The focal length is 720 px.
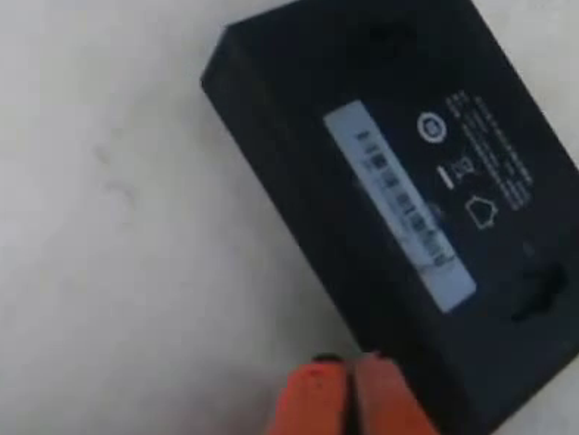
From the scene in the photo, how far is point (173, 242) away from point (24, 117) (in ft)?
0.112

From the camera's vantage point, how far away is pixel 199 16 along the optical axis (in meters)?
0.151

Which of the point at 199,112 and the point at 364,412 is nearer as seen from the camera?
the point at 364,412

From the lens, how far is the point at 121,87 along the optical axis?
14.2 centimetres

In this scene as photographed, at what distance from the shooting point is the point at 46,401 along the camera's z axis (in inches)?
4.87

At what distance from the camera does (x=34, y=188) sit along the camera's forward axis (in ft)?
0.432

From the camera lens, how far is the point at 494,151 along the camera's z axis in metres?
0.136

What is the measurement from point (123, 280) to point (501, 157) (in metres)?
0.074

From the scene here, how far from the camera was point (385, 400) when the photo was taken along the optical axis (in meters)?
0.098

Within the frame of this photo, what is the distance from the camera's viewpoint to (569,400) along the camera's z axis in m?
0.158

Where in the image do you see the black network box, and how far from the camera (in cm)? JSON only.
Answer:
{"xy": [427, 188], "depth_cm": 12.8}

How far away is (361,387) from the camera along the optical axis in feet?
0.334

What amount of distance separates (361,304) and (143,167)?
0.048m

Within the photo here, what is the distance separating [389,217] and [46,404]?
0.212ft

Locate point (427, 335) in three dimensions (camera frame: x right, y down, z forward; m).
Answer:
(0.023, 0.020, 0.121)

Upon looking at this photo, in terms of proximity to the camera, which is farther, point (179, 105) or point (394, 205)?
point (179, 105)

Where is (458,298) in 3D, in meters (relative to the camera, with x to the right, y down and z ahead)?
(0.029, 0.014, 0.124)

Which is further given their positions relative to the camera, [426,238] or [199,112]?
[199,112]
